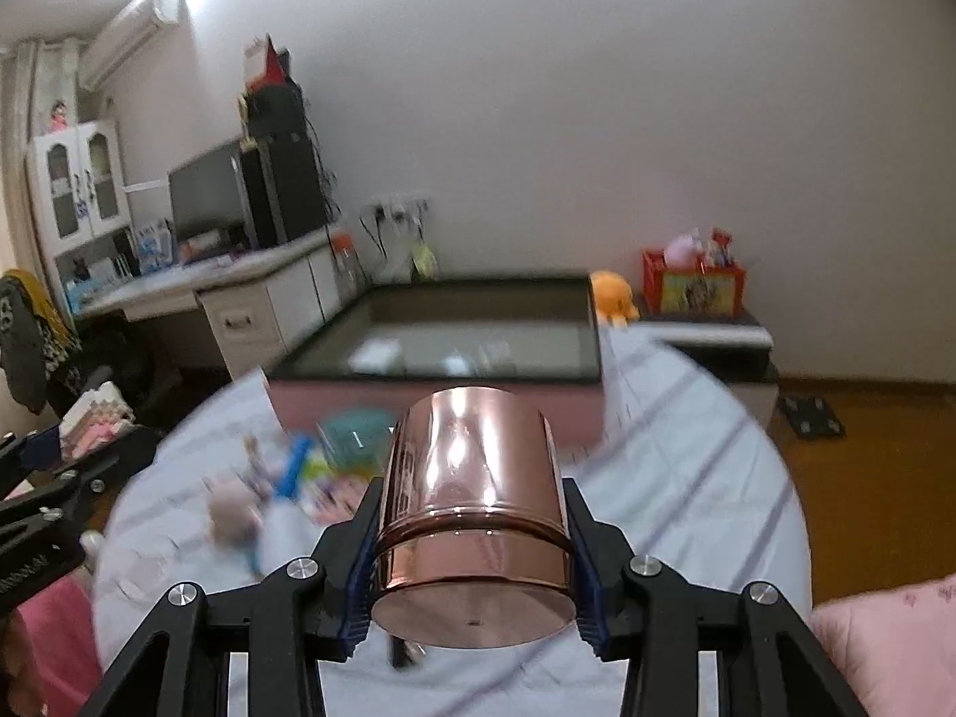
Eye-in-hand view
1. Tell me the width of the rose-gold cylinder in the real world. Reply in plain English.
1.7 inches, roughly.
2. How far does the camera sit from the rose-gold cylinder? Reply in plain English.
About 3.0 inches.
3. Roughly how far is the red crate at 672,291 from the rose-gold cylinder at 472,551 in the actual scene? Reply in plain English.
I get 50.9 inches.
